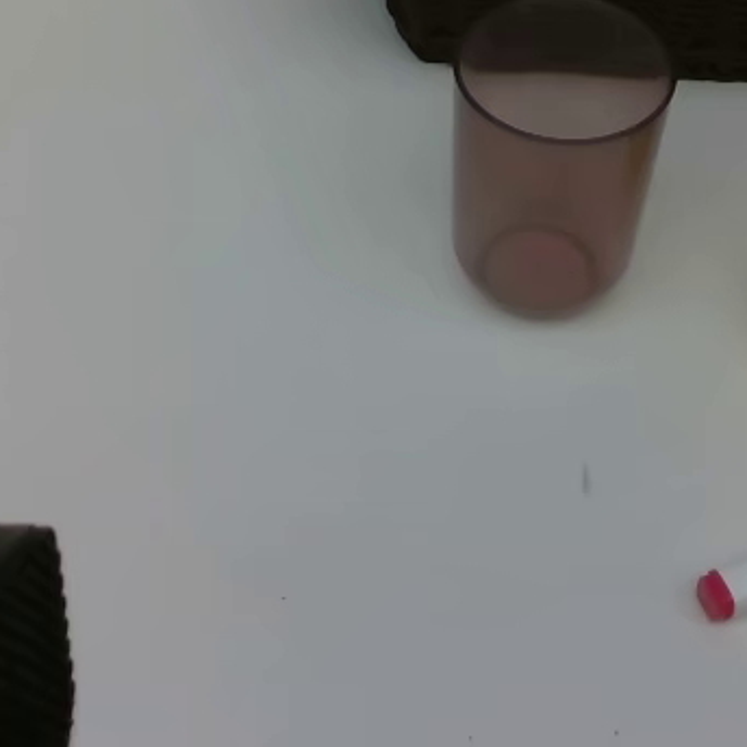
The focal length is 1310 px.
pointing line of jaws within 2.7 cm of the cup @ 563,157 no
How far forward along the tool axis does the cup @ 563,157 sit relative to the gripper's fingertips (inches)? 10.2 in
